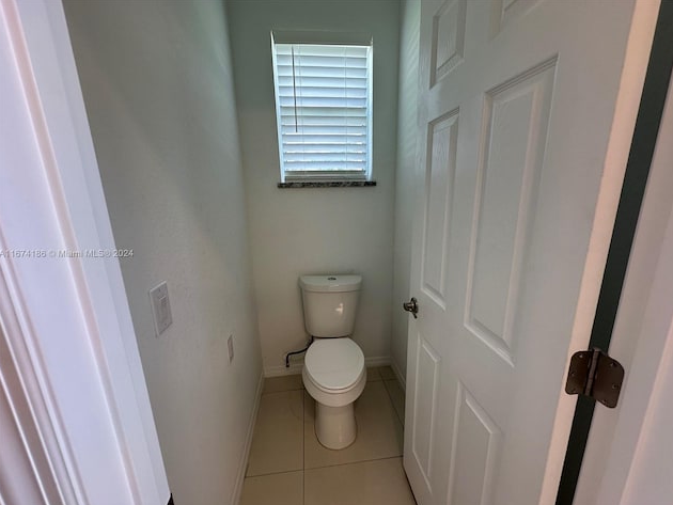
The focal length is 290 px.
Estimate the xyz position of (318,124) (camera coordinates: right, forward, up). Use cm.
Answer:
(-11, 179, 80)

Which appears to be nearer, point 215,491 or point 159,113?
point 159,113

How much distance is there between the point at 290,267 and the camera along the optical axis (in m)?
1.91

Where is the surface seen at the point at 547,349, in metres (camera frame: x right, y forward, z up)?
(0.41, 0.55, -0.19)

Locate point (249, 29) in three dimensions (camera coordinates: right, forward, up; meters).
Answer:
(-0.48, 1.59, 1.23)

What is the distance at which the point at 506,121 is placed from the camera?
2.05ft

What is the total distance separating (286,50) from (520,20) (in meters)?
1.46

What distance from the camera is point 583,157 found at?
46cm

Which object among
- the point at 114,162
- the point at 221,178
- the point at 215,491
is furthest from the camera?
the point at 221,178

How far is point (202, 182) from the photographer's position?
1071 mm

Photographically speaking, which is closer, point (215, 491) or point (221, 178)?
point (215, 491)

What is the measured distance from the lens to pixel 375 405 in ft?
6.02

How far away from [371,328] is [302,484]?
3.34 ft

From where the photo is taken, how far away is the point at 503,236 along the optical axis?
2.14 ft

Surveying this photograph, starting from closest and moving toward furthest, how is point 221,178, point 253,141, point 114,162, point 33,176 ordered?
point 33,176 → point 114,162 → point 221,178 → point 253,141

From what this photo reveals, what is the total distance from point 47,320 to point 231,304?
3.52ft

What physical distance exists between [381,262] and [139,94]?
5.12ft

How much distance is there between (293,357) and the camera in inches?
82.8

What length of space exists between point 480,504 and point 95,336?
1.04 m

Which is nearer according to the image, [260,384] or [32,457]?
[32,457]

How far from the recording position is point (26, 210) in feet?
0.98

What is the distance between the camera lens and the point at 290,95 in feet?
5.68

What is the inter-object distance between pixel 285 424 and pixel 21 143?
5.91 feet
